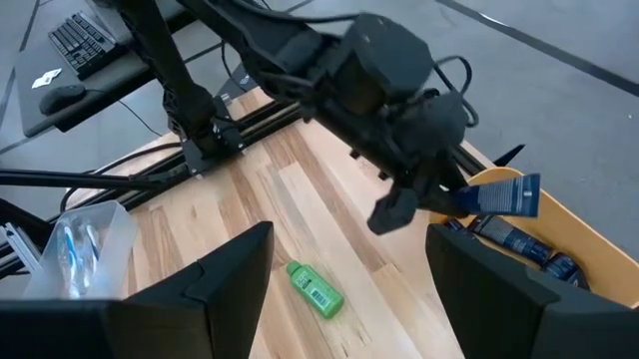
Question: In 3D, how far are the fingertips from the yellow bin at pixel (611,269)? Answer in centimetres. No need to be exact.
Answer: 41 centimetres

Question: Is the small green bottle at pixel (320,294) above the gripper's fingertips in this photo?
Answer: No

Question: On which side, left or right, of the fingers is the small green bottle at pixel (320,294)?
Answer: Left

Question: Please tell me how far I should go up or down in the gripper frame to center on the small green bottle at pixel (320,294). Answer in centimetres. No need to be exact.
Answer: 25 centimetres down

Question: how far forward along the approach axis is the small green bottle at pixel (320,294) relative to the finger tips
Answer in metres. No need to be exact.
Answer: 0.27 metres

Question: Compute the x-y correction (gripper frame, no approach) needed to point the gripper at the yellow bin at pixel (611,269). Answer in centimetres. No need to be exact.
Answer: 31 centimetres right / 16 centimetres down

